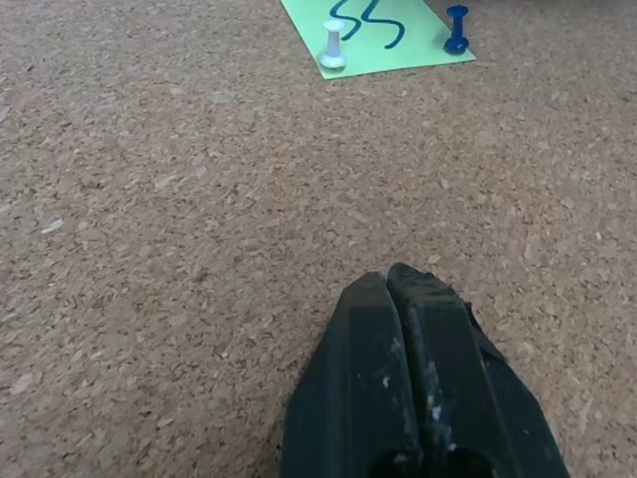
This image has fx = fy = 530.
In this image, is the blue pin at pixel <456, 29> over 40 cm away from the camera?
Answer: no
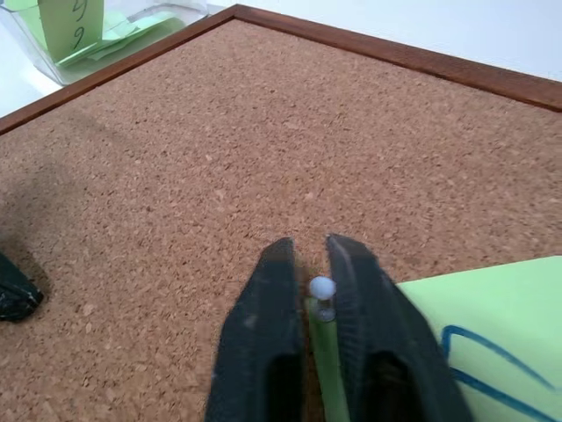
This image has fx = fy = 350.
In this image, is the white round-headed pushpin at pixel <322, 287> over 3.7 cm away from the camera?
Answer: yes
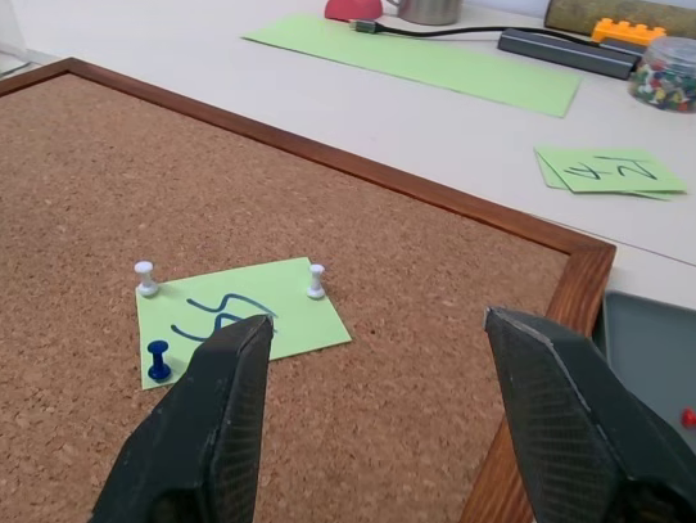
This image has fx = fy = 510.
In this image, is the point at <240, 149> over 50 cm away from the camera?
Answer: no
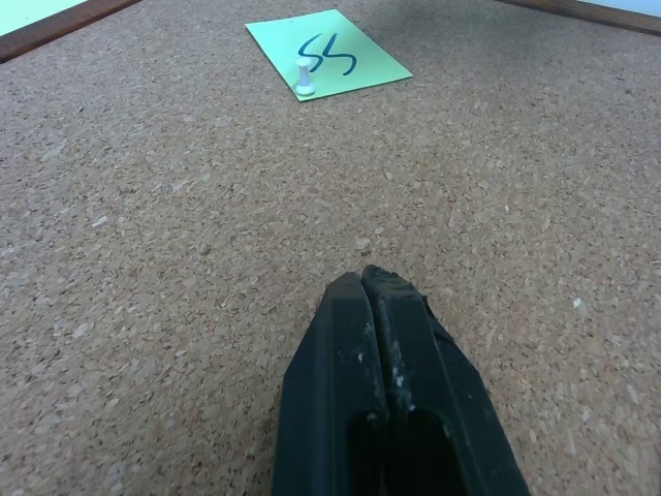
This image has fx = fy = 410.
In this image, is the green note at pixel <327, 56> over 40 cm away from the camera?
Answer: no
